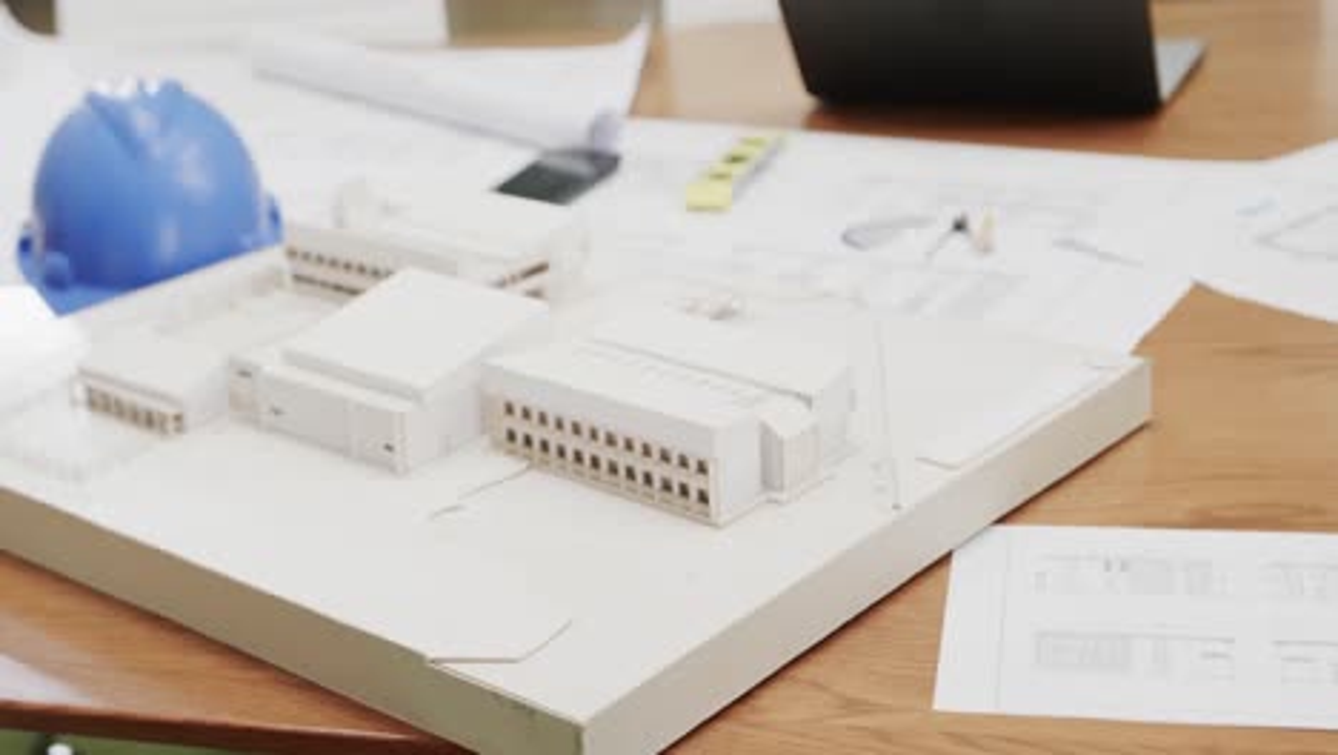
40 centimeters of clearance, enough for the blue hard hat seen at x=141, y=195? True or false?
true

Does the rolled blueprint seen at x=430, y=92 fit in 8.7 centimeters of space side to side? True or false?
true

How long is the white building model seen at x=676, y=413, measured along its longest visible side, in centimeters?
roughly 29 centimeters

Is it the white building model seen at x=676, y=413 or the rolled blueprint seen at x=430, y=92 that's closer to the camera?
the white building model

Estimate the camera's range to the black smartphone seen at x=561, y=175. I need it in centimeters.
roughly 343 centimeters

